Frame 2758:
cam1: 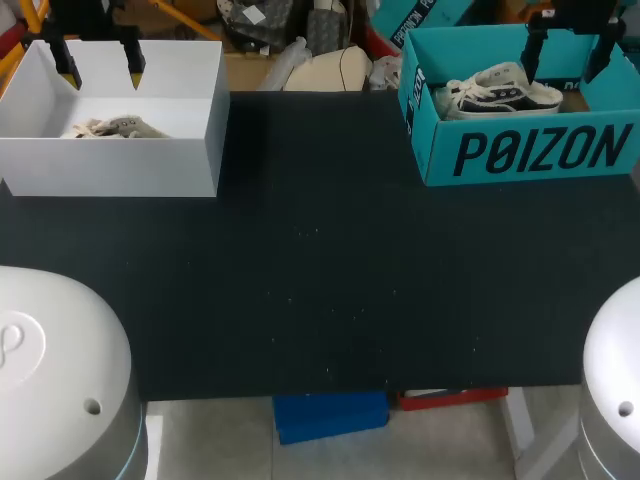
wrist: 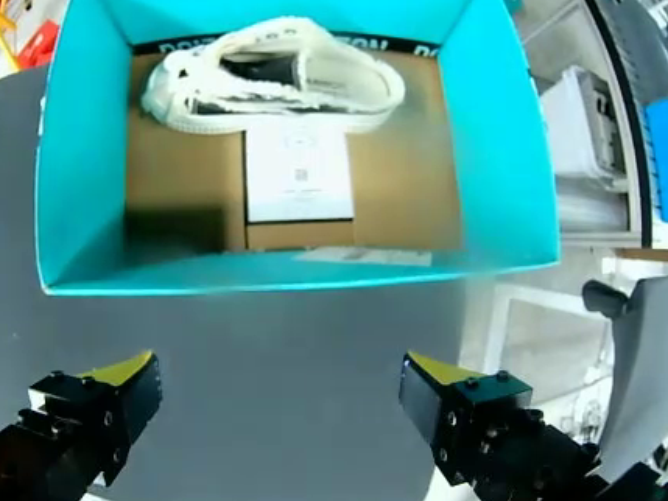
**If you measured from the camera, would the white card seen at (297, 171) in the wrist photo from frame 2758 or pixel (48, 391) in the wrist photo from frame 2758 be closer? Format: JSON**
{"result": "pixel (48, 391) in the wrist photo from frame 2758"}

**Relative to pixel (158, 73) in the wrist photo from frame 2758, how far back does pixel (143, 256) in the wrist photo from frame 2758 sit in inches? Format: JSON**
{"result_in": 2.1}

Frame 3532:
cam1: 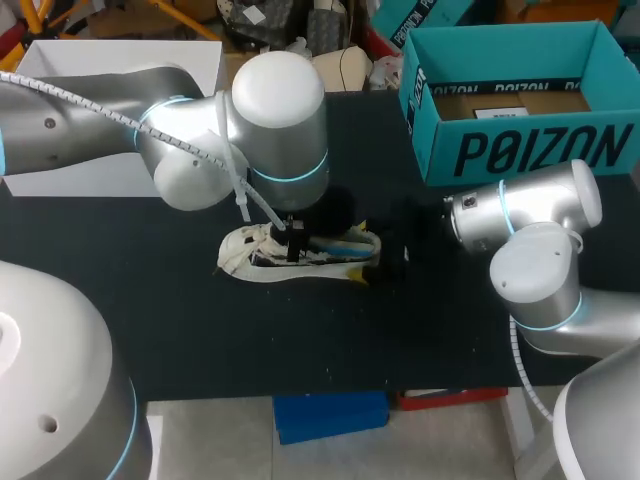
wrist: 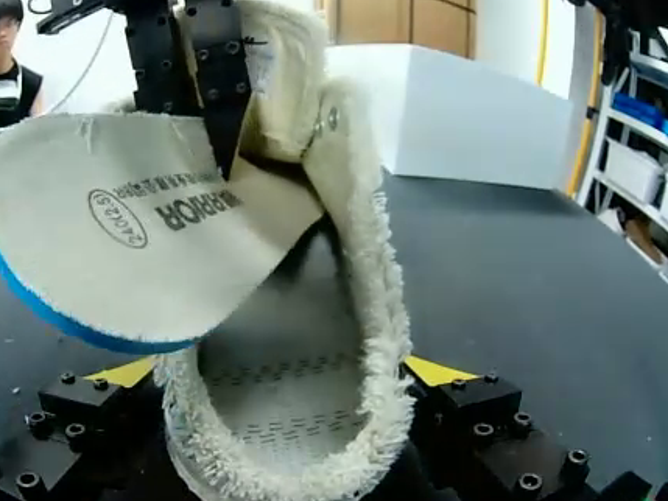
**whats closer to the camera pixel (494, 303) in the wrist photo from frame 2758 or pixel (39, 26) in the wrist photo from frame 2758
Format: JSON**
{"result": "pixel (494, 303) in the wrist photo from frame 2758"}

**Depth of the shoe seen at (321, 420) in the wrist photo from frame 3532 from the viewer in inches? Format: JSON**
{"result_in": 3.7}

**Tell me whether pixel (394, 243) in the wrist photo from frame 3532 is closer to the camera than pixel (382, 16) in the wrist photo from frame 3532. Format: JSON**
{"result": true}

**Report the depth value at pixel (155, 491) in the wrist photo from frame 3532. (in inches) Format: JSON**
{"result_in": 2.9}

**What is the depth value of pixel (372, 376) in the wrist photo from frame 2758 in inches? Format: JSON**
{"result_in": 14.5}

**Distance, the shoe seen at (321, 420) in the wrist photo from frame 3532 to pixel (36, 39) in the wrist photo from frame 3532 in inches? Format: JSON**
{"result_in": 73.9}

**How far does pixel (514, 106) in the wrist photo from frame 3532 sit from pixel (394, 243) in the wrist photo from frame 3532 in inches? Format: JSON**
{"result_in": 10.7}

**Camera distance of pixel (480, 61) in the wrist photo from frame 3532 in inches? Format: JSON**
{"result_in": 53.9}

